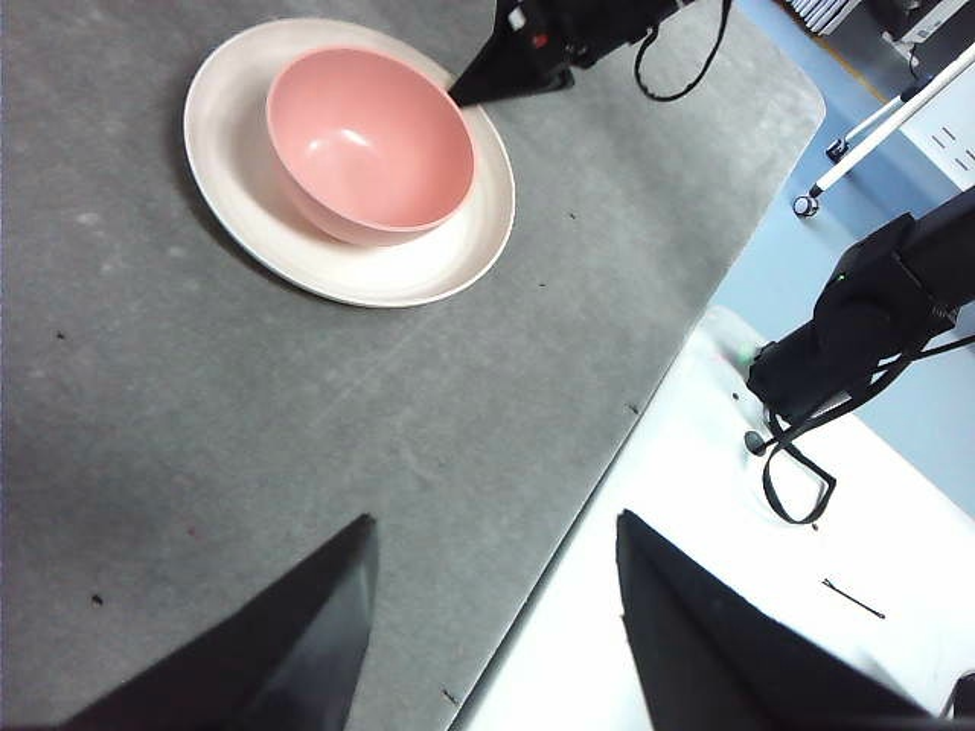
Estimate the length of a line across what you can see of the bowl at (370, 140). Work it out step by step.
Physical span: about 12.2 cm
Edge pixels: (346, 47), (398, 242)
Apparent span = sqrt((398 - 346)^2 + (242 - 47)^2) = 202 px
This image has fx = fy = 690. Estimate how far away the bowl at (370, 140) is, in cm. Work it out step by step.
Depth = focal length * physical span / apparent span = 690 * 12.2 / 202 = 41.7 cm
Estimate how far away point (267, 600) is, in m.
0.091
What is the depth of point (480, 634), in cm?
34.9
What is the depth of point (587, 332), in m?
0.483
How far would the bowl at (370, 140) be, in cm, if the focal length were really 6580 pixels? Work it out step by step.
Depth = focal length * physical span / apparent span = 6580 * 12.2 / 202 = 397.4 cm
